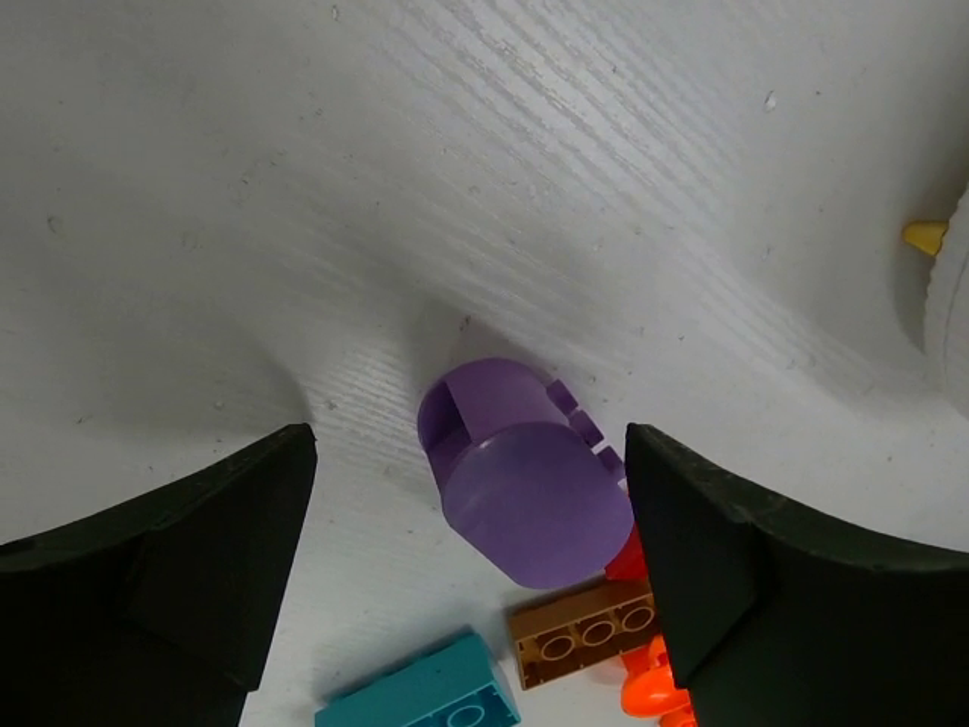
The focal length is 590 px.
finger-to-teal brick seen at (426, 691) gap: 0.105 m.
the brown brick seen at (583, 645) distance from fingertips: 0.124 m.
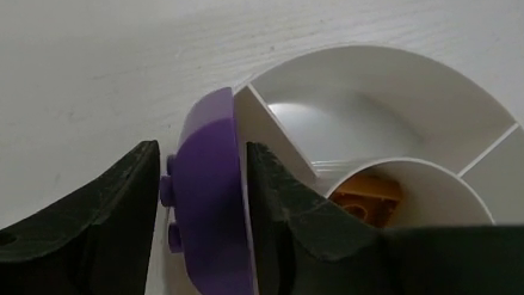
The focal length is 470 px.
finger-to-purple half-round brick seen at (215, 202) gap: 0.019 m.
